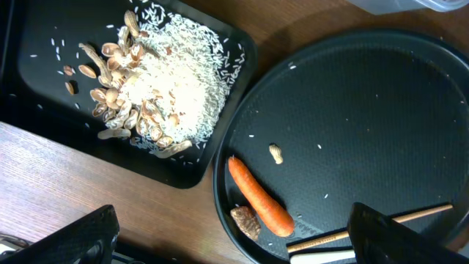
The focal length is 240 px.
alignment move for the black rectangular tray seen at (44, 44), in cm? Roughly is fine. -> You'd go 21 cm left and 4 cm up.
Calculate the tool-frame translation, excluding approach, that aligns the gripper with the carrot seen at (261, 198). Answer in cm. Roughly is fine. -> Go 3 cm right and 14 cm down.
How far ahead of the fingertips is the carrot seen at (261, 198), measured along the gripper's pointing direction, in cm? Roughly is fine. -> 17 cm in the pointing direction.
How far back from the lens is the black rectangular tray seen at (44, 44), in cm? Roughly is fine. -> That's 26 cm.
